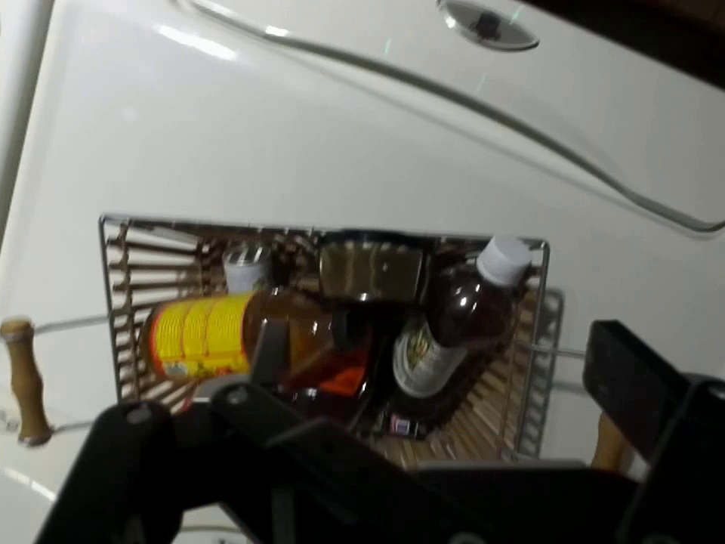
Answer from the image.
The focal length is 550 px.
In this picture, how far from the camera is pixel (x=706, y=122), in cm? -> 52.1 centimetres
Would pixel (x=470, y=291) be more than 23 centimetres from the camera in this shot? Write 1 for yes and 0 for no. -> 1
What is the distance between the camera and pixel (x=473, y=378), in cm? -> 47.5 centimetres
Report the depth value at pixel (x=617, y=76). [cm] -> 51.6 centimetres
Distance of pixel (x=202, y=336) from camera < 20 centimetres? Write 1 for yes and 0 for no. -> 0
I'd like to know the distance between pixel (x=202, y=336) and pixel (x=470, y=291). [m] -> 0.195 metres
